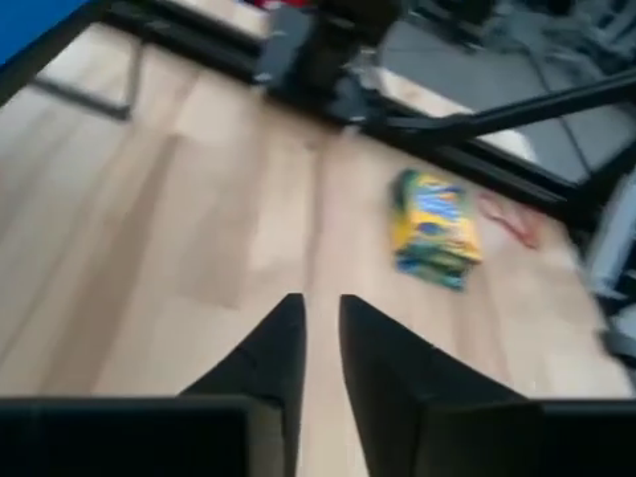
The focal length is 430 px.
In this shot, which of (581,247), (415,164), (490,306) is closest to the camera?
(490,306)

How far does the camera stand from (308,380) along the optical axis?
276 millimetres

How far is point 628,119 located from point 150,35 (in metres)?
4.276

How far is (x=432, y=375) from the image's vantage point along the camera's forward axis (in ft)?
0.216

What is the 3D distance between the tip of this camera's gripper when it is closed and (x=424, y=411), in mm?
54

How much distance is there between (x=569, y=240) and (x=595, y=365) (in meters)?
0.177

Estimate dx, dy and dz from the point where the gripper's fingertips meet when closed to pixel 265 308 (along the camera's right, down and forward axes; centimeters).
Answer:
(-3.8, 2.8, 18.6)

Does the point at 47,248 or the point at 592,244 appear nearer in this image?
the point at 47,248

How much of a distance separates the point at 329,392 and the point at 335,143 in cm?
26.7

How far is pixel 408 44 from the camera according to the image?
301.9 centimetres

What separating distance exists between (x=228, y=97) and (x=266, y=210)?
0.146 m

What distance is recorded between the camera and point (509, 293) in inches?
16.69

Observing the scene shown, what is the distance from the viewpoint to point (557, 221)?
556mm

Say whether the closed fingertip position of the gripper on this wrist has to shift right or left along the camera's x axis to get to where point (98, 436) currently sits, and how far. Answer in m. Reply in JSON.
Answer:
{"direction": "left", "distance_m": 0.019}

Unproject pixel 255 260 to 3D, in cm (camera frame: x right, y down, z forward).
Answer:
(-4.7, 1.6, 31.6)

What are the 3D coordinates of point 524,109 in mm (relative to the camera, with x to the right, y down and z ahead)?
(212, -134, 461)

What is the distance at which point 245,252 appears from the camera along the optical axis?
317 millimetres

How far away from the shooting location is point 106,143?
323mm

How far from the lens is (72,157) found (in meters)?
0.301

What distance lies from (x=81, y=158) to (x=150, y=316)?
0.451ft

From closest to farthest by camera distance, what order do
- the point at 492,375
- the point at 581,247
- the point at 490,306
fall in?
the point at 492,375
the point at 490,306
the point at 581,247

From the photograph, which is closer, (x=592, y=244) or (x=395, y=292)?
(x=395, y=292)

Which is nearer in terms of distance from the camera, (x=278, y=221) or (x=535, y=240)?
(x=278, y=221)

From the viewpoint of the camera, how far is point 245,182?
362 mm

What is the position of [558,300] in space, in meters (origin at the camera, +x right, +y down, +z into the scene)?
(0.243, 0.063, 0.453)

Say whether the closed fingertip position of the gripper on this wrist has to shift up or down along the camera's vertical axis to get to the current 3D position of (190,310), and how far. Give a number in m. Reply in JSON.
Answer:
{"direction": "down", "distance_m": 0.026}

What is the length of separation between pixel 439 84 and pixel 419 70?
0.499ft
